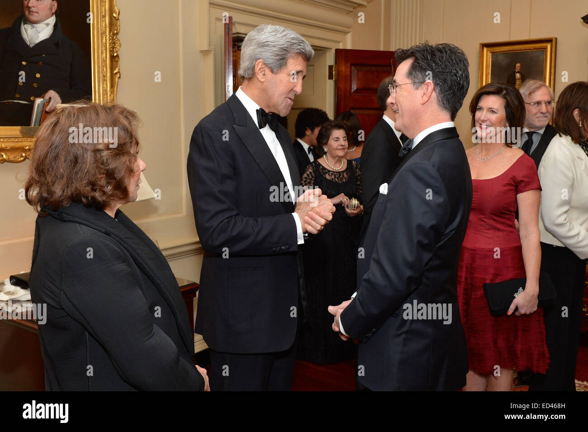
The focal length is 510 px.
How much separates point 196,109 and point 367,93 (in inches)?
86.6

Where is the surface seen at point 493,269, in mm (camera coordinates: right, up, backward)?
(1037, -277, -2648)

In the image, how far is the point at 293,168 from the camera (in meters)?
2.36

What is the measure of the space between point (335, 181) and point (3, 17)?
2.61 meters

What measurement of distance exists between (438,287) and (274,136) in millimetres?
1034

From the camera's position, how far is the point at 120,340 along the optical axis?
1.33 m

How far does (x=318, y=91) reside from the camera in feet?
18.6

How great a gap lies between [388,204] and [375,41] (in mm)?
4949

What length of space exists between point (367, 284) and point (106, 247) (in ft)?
2.84

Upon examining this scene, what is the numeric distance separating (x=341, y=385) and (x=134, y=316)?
2.88m

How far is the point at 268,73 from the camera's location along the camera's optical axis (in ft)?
7.19

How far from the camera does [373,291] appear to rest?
5.67ft

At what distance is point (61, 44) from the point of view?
3.11m

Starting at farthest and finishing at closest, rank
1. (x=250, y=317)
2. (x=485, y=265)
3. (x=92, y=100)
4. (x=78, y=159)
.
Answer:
(x=92, y=100) → (x=485, y=265) → (x=250, y=317) → (x=78, y=159)

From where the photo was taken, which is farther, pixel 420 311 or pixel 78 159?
pixel 420 311

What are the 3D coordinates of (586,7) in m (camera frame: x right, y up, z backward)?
(2.97, 2.12, -5.18)

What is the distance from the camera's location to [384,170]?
3.15 metres

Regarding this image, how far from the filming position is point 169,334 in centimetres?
160

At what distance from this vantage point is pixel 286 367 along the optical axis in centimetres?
230

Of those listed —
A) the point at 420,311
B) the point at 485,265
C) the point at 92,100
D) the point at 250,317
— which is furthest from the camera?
the point at 92,100

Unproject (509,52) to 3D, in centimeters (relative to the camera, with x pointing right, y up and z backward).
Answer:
(238, 181, -562)

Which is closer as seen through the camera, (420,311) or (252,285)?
(420,311)
